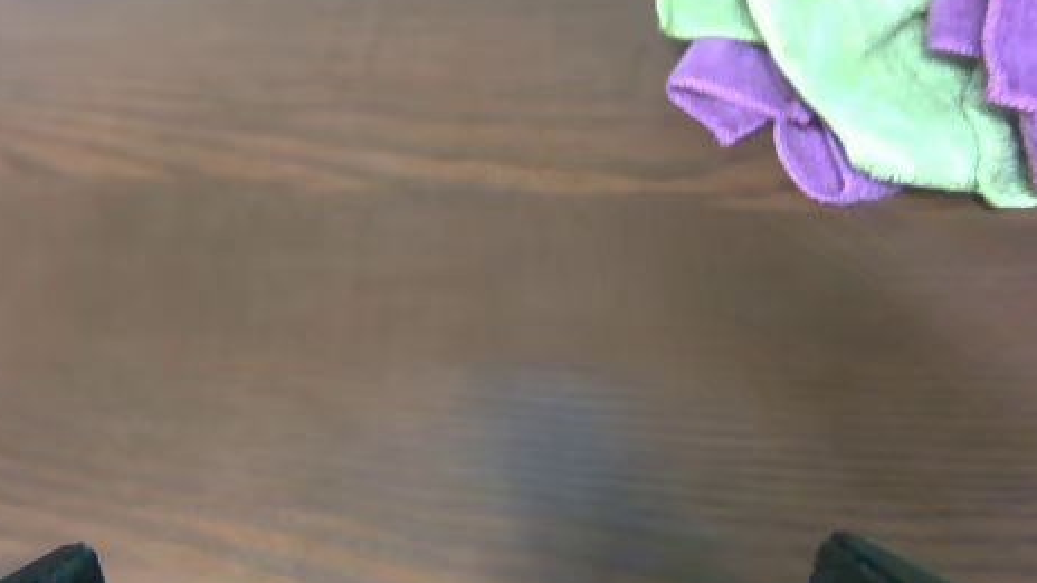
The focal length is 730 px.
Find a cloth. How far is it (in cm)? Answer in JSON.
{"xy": [729, 88], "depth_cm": 32.6}
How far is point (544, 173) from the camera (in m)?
0.333
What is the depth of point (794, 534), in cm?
24.0
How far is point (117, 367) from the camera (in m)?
0.299
